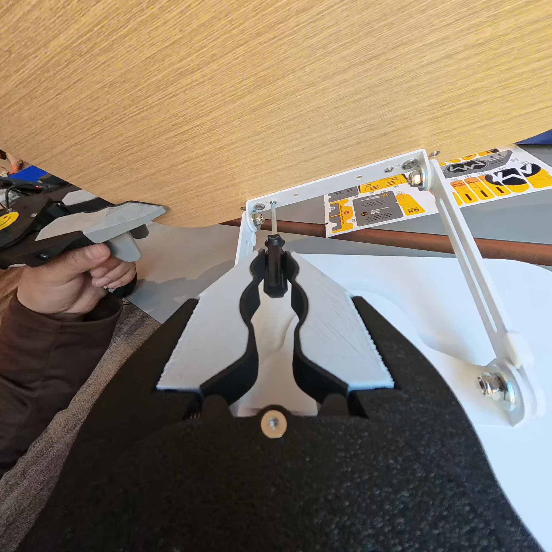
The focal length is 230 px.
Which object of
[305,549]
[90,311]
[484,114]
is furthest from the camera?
[90,311]

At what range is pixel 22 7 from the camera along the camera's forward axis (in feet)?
0.270

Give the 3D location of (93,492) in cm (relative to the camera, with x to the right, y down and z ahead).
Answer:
(-3.3, 3.9, 4.2)

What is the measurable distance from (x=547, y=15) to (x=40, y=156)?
0.863 ft

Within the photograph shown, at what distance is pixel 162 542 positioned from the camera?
0.121 ft

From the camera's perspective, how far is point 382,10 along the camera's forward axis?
8.9cm

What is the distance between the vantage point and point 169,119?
0.127 m

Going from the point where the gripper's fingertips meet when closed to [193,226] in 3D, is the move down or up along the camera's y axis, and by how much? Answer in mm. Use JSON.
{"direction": "up", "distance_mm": 38}

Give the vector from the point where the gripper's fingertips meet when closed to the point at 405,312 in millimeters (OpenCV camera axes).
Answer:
(88, 38, 3)

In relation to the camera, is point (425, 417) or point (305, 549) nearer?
point (305, 549)

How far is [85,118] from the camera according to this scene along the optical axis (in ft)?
0.405

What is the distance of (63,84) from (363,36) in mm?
135

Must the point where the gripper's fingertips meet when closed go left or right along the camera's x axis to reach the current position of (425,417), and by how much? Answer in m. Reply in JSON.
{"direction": "right", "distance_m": 0.037}

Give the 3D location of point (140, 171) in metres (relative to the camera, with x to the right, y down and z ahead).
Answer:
(-0.096, -0.074, 0.164)

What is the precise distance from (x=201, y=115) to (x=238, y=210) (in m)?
0.098

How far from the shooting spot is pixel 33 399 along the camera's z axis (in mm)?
244

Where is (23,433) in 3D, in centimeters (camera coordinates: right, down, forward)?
(-27.4, 17.1, 25.2)

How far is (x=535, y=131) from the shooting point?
0.150 metres

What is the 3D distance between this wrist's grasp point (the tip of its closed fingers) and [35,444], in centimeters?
159.7

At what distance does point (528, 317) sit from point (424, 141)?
12.2 cm

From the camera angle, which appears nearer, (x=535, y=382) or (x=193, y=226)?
(x=535, y=382)

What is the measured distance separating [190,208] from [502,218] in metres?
0.259

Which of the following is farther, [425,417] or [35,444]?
[35,444]

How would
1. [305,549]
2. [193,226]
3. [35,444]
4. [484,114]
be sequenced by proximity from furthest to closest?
[35,444]
[193,226]
[484,114]
[305,549]

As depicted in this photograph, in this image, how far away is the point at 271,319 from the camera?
19.1 cm

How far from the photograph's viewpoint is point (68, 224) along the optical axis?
7.63 inches

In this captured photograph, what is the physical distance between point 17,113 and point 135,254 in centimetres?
12.9
